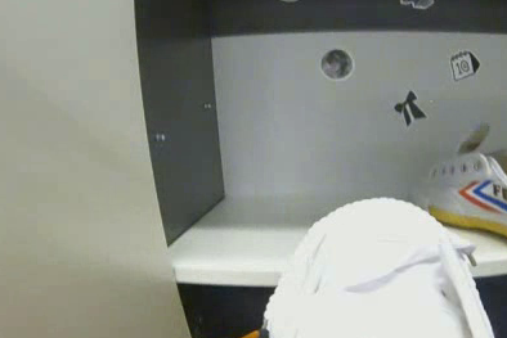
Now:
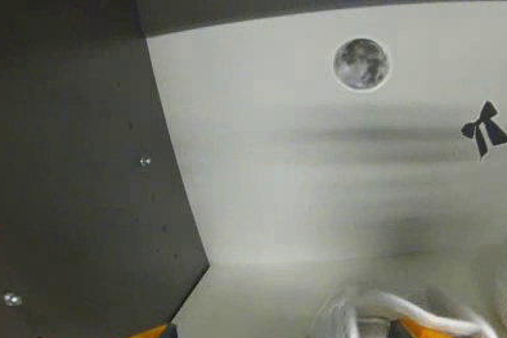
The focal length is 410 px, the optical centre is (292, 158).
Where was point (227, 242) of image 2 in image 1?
[239, 179]
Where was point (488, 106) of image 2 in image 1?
[411, 93]
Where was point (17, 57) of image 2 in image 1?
[171, 28]
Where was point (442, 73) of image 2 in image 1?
[384, 72]
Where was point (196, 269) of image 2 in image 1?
[215, 198]
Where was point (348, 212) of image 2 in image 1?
[322, 156]
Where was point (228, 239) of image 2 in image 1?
[241, 177]
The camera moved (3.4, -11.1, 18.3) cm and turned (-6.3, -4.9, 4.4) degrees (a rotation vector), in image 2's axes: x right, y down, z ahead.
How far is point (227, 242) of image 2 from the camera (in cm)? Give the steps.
Same point in image 1: (239, 179)
Lens distortion: too large to triangulate
Depth by eye ≈ 34.8 cm
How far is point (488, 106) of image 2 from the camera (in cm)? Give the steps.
Same point in image 1: (411, 93)
Lens distortion: too large to triangulate
Depth by eye ≈ 26.7 cm
